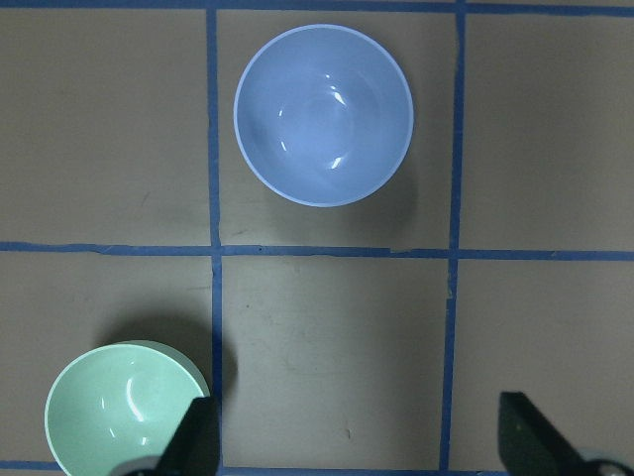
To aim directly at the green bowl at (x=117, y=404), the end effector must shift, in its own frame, down.
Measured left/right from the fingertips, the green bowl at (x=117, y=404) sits 223 mm to the left.
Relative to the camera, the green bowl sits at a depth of 472 mm.
